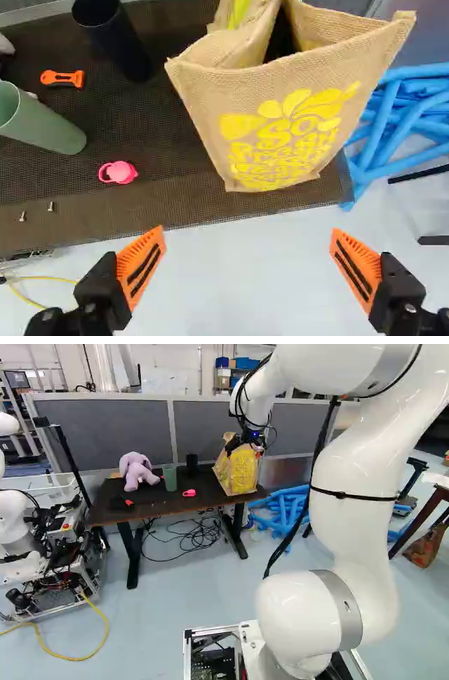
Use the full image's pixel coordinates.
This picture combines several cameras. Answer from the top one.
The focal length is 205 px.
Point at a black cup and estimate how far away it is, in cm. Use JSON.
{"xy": [111, 33], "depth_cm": 36.2}
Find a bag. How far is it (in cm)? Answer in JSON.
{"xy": [279, 126], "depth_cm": 23.3}
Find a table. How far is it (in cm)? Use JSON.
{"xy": [77, 206], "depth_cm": 46.0}
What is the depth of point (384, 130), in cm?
110.2
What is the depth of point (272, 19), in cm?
23.2
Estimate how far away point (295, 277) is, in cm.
105.8
